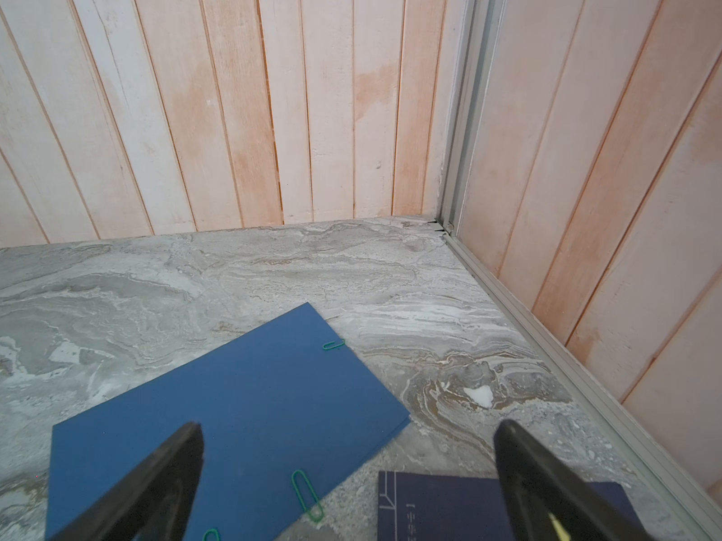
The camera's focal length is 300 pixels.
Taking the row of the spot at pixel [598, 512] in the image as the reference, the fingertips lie above it.
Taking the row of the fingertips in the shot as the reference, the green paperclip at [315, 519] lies below it.
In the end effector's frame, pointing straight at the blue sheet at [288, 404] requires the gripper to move down.
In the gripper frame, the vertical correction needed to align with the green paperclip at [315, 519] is 11.5 cm down.
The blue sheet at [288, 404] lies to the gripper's left.
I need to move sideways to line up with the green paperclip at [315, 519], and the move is 2.1 cm left.
